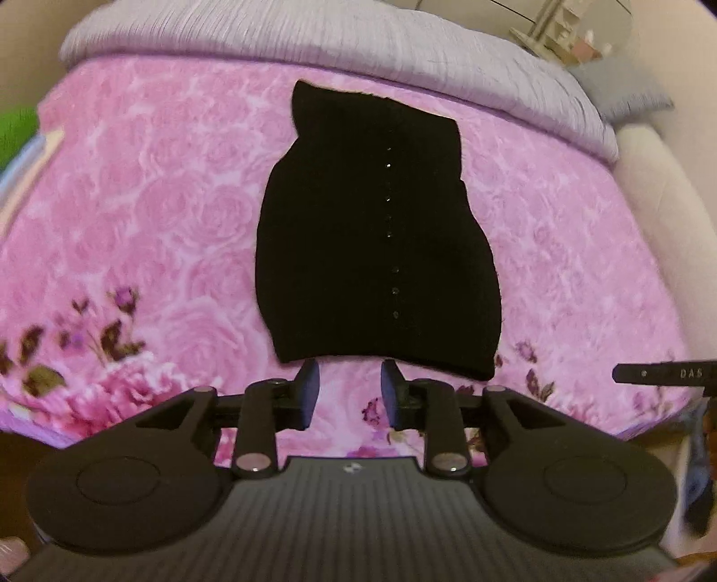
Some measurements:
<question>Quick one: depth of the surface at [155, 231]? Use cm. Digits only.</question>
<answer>45.0</answer>
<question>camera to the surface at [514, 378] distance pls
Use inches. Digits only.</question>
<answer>18.6</answer>
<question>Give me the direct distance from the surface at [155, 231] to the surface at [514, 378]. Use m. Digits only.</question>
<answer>0.610</answer>
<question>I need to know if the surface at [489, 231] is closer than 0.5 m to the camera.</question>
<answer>No</answer>
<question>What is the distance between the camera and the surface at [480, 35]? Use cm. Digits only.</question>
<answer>95.3</answer>
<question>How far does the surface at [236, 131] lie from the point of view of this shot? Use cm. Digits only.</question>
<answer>59.9</answer>
